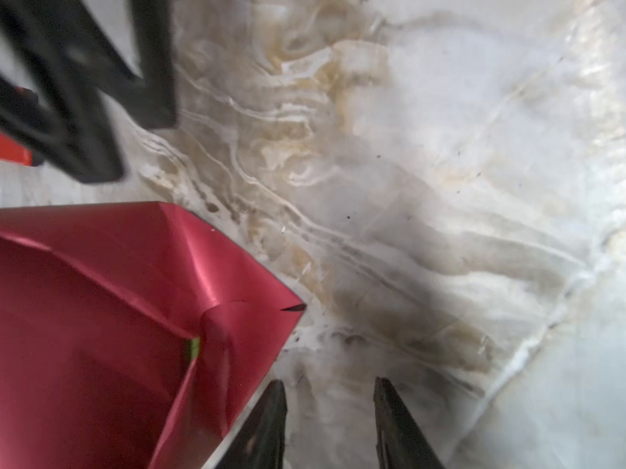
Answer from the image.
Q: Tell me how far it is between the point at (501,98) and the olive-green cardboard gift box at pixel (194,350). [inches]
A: Around 5.9 in
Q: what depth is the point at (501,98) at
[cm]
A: Around 7.0 cm
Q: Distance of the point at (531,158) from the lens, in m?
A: Around 0.068 m
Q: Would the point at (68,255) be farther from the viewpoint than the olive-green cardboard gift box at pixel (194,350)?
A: No
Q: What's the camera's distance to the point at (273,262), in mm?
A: Around 121 mm
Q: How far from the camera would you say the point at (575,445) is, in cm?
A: Around 6.6 cm
